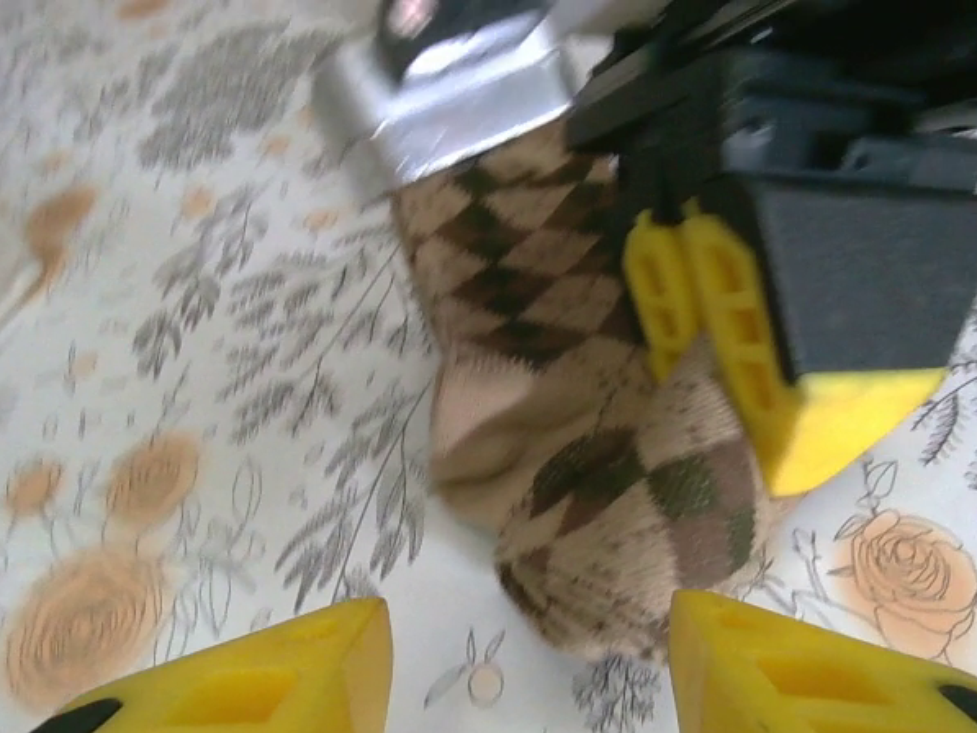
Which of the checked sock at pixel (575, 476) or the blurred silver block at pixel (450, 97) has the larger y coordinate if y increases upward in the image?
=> the blurred silver block
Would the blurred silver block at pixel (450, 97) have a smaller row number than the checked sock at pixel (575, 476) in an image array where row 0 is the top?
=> yes
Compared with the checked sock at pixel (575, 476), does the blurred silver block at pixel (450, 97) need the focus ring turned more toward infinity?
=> no
